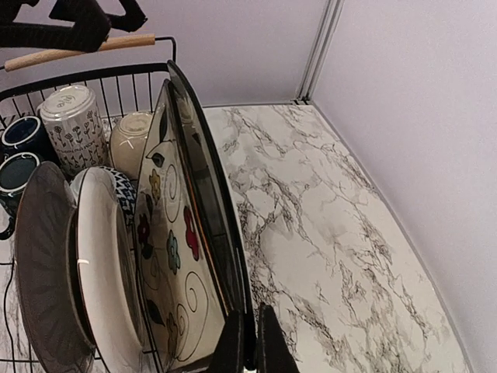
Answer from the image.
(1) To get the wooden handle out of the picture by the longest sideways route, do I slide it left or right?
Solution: Right
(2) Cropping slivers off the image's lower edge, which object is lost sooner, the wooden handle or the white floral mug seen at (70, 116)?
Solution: The white floral mug
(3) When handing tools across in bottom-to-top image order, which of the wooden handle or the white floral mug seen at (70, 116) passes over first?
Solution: The white floral mug
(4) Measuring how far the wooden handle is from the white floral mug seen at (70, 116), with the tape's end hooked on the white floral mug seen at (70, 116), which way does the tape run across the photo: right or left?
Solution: Right
